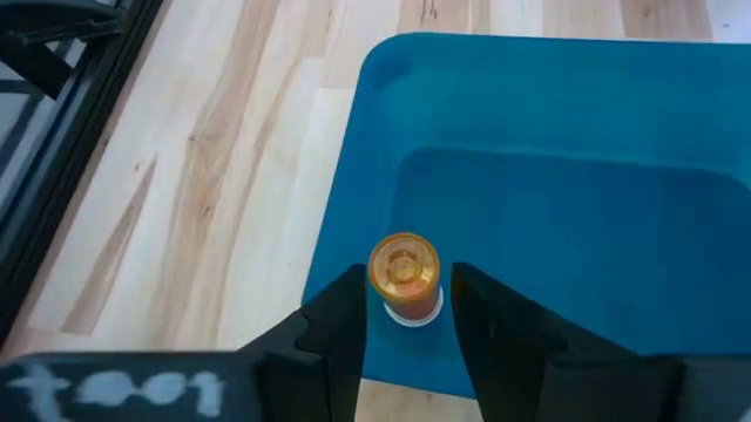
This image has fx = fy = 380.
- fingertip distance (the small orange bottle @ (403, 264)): 0.006 metres
